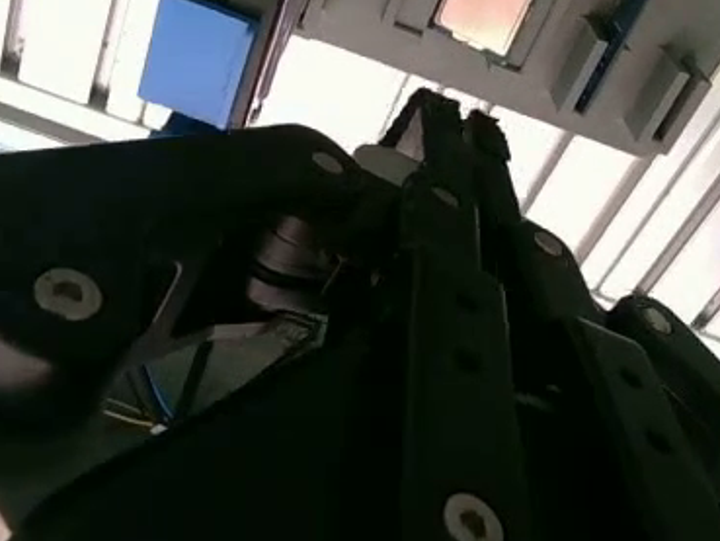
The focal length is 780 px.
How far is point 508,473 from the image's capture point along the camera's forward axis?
0.073 meters

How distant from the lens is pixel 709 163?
347 mm

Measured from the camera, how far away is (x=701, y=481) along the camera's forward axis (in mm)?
82

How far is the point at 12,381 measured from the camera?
0.070 m

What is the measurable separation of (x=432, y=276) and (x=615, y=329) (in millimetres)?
40

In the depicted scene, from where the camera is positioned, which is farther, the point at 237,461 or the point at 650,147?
the point at 650,147

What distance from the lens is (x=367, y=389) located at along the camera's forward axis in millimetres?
85

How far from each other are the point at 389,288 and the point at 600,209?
11.69 inches

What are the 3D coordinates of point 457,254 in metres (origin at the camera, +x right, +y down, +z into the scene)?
(0.013, -0.002, 0.106)

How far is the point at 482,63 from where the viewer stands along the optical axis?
0.315 metres

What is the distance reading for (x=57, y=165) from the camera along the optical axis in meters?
0.087

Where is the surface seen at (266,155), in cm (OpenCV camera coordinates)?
(-1.3, -1.6, 10.7)

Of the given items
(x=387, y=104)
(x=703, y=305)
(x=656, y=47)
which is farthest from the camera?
(x=703, y=305)

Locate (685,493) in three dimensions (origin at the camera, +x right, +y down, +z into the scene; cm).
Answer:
(3.3, 2.3, 7.9)

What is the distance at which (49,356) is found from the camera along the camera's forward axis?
69mm

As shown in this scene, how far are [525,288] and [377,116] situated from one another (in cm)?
24.3

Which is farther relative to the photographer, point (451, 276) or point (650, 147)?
point (650, 147)

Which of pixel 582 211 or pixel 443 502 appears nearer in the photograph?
pixel 443 502

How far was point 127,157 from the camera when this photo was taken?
3.70 inches

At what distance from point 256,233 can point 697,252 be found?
1.071 feet

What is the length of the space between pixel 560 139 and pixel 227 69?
21.8 centimetres

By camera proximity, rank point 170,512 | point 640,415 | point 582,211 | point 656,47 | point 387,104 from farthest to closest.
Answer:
point 582,211 > point 387,104 > point 656,47 > point 640,415 > point 170,512
